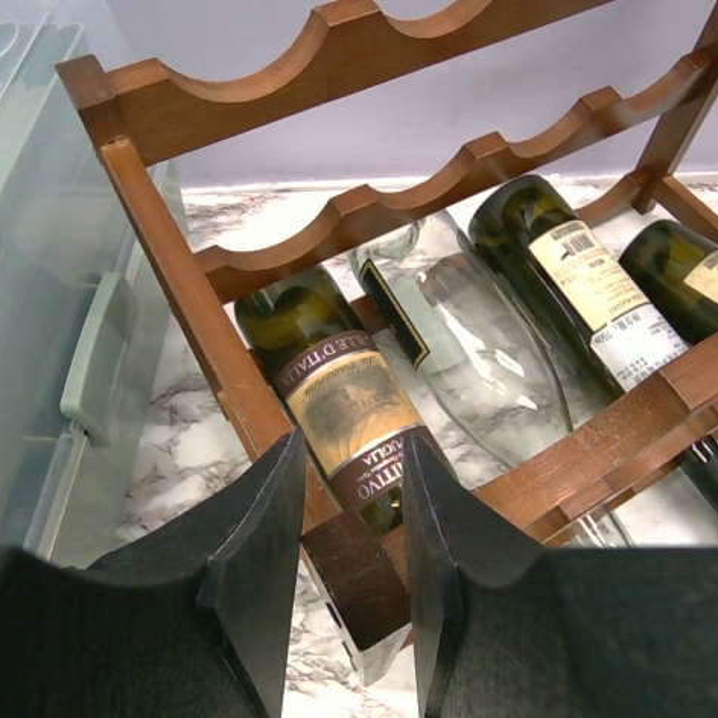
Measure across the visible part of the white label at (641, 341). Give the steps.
Real span ≈ 5.1 cm
Edges: (606, 366), (667, 324)
Apparent span = √((667 - 606)² + (366 - 324)²) = 74 px
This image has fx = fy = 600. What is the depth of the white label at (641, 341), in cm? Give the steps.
Distance = focal length · real span / apparent span = 600 · 5.1 / 74 = 41.4 cm
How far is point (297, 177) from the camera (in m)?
0.564
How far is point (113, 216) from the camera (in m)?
0.364
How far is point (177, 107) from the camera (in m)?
0.237
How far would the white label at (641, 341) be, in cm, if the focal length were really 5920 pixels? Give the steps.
Distance = focal length · real span / apparent span = 5920 · 5.1 / 74 = 408.0 cm
